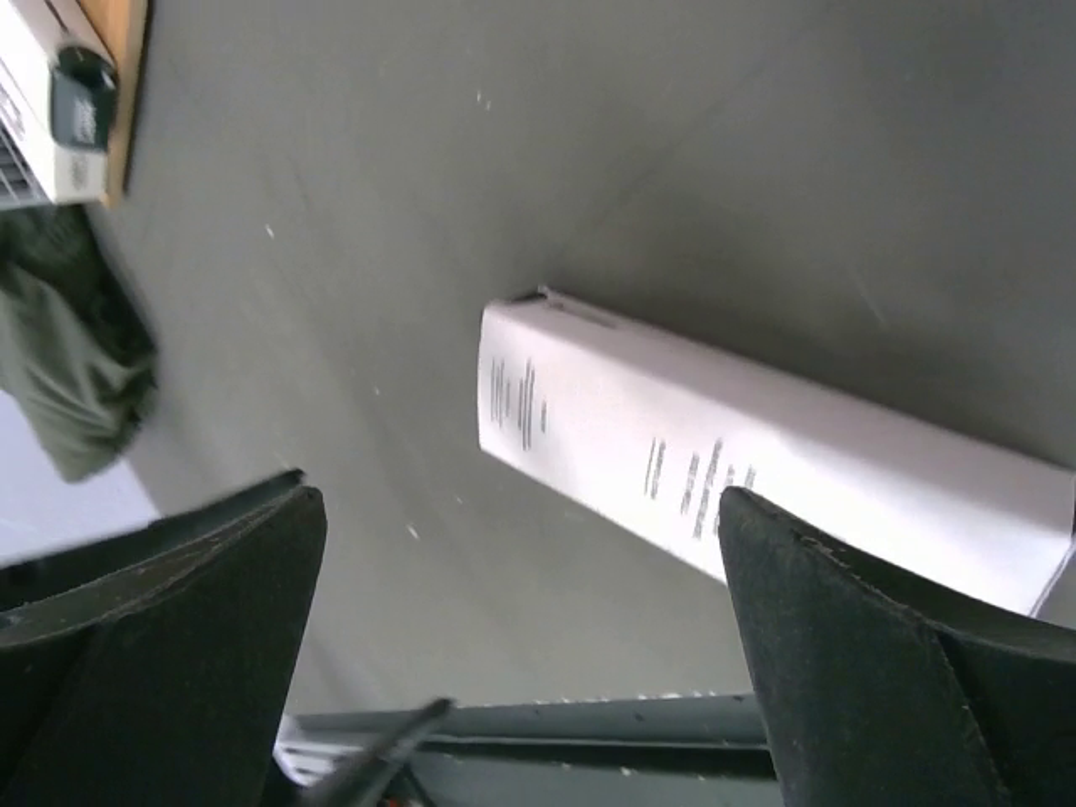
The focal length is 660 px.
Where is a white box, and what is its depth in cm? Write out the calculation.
Pixel: (626, 416)
Opposite edges: (478, 381), (1055, 581)
Apparent span = sqrt((1055 - 478)^2 + (581 - 381)^2) = 611 px
Actual span: about 16.2 cm
Depth = focal length * actual span / apparent span = 660 * 16.2 / 611 = 17.5 cm
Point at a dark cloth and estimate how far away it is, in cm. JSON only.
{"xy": [76, 345], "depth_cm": 51.1}
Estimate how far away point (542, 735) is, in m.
0.396
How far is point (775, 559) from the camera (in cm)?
11.6
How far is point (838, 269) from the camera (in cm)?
17.2
